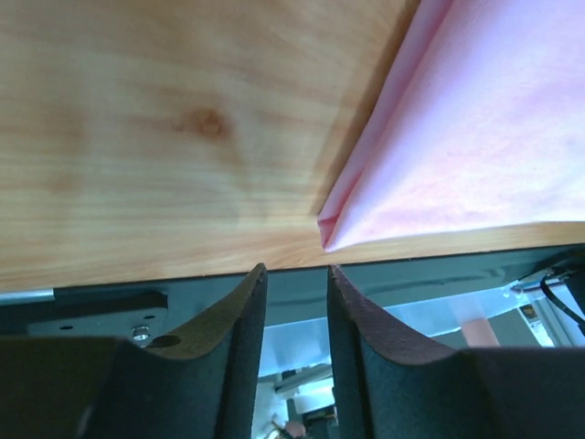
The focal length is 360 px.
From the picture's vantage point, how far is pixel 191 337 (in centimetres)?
7.4

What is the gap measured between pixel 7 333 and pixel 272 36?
0.628 ft

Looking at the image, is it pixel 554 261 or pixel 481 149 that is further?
pixel 554 261

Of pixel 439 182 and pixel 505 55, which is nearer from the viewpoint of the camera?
pixel 505 55

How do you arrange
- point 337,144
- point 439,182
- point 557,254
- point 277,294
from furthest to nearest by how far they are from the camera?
1. point 557,254
2. point 277,294
3. point 439,182
4. point 337,144

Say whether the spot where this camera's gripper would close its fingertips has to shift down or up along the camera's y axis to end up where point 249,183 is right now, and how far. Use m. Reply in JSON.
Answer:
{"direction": "up", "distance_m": 0.035}

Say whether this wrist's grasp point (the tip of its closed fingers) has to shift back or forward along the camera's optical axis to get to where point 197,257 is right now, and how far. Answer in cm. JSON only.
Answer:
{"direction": "forward", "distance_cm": 2.8}

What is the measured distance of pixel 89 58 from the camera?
76 mm

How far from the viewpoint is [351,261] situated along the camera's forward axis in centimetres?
24.5

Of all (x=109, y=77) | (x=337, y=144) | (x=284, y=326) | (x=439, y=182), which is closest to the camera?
(x=109, y=77)

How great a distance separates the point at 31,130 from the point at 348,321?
93 mm

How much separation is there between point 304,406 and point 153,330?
0.944 meters

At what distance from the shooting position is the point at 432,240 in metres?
0.248

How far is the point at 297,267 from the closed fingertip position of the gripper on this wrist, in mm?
78

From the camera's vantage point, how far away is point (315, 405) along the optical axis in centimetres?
104.1

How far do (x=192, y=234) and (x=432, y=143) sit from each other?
0.342ft

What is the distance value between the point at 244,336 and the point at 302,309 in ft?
0.731

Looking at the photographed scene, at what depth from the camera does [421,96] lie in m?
0.109

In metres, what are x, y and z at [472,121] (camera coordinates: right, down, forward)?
(0.060, -0.035, 0.122)

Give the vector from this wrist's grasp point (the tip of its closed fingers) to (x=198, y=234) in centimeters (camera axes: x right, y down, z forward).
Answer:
(-4.3, -1.5, 0.8)

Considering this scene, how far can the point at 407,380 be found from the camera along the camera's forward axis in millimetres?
45

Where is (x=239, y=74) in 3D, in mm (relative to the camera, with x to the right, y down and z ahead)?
(-15, -37, 90)

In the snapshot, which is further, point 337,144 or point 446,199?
point 446,199

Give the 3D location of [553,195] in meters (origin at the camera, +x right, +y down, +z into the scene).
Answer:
(0.138, -0.015, 0.191)

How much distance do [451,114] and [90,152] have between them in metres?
0.111

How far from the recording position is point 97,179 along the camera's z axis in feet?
0.361

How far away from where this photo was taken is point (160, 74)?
0.084m
